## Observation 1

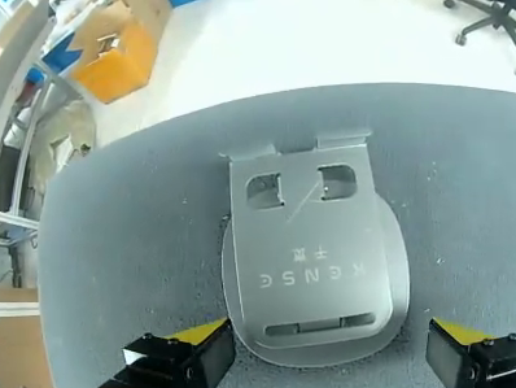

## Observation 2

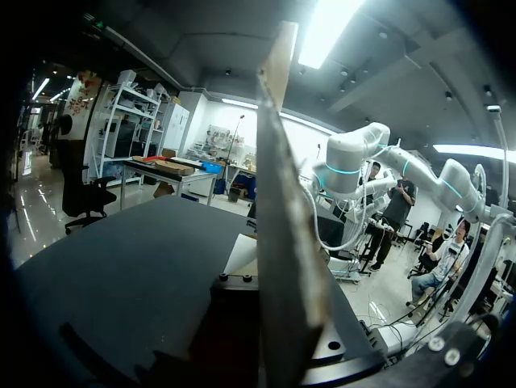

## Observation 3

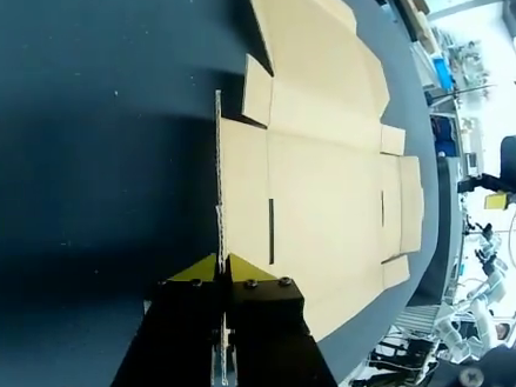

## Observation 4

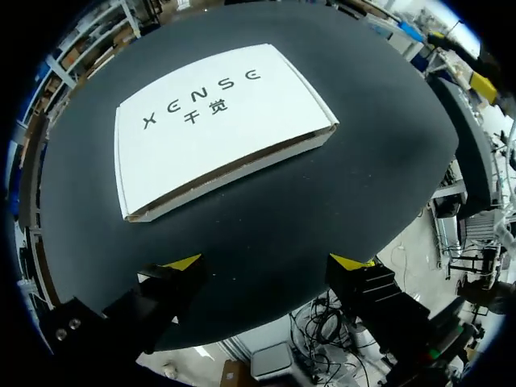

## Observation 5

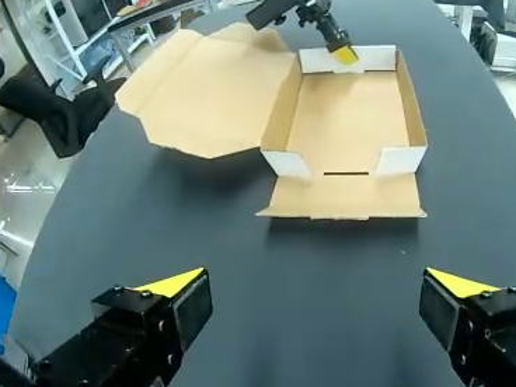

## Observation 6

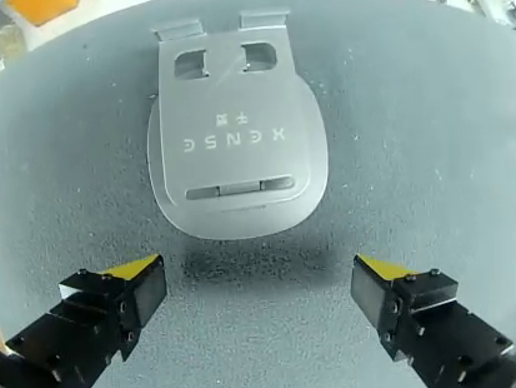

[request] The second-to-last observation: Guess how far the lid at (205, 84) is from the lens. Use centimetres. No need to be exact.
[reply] 33
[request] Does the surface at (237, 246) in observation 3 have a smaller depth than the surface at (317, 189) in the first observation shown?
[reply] No.
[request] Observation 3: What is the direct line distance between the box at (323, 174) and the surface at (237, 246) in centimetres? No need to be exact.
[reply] 10
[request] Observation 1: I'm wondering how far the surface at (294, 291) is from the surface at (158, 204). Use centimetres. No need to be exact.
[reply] 9
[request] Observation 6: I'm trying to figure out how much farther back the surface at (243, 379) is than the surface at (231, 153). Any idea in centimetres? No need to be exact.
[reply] 2
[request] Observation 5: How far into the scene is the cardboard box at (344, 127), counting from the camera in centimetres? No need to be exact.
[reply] 32
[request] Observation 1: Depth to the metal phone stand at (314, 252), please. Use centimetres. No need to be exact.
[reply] 10
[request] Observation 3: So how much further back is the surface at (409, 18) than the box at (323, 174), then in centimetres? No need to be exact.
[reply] 70
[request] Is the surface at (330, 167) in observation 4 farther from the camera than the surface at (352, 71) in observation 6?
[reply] Yes.
